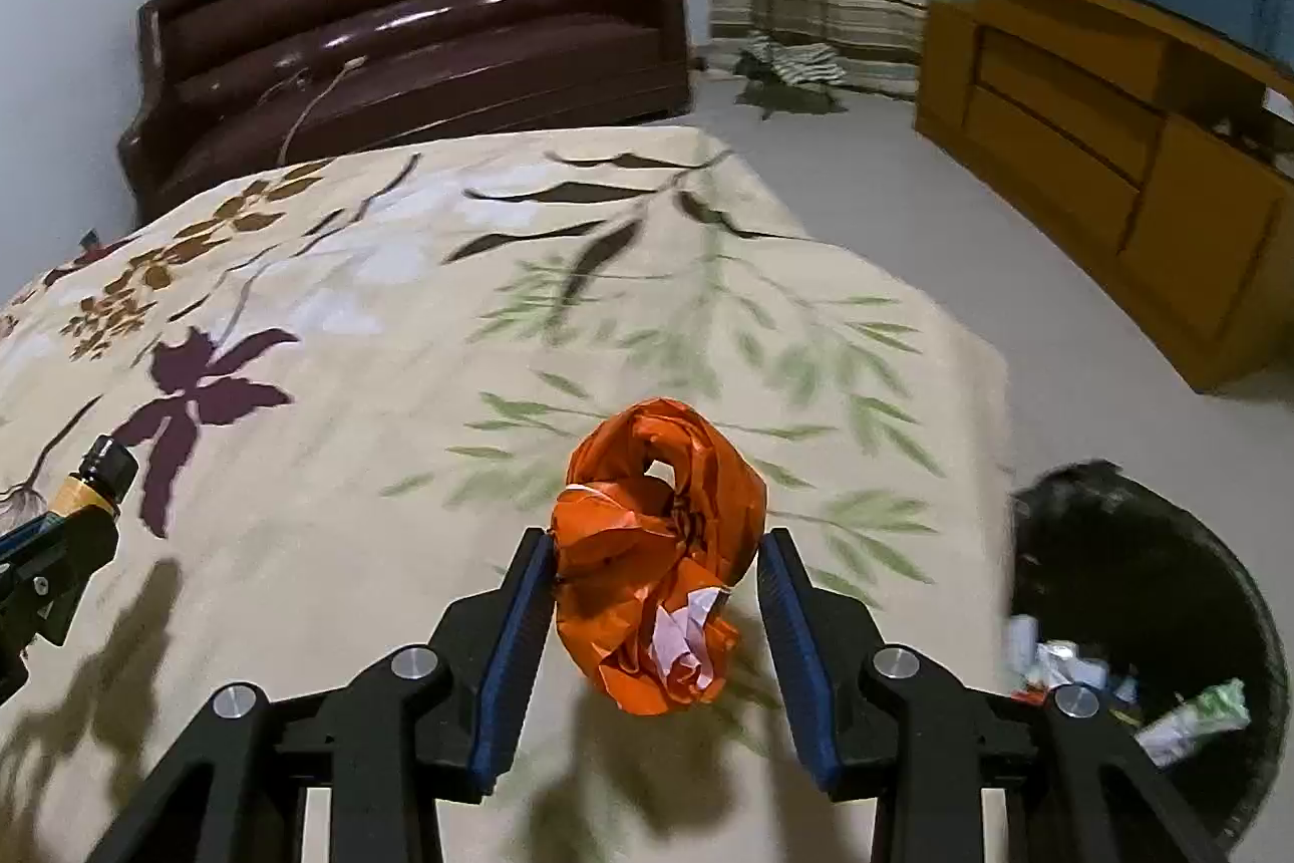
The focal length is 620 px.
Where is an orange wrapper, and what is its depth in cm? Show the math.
Pixel: (649, 559)
Opposite edges: (616, 703), (684, 404)
Span in the image = sqrt((684 - 616)^2 + (703 - 404)^2) = 307 px
Actual span: about 5.4 cm
Distance = focal length * actual span / span in the image = 620 * 5.4 / 307 = 10.9 cm
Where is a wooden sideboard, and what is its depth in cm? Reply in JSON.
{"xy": [1084, 101], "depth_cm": 107.6}
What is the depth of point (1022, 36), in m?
1.18
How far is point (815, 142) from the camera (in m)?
1.82
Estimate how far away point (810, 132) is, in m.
1.88
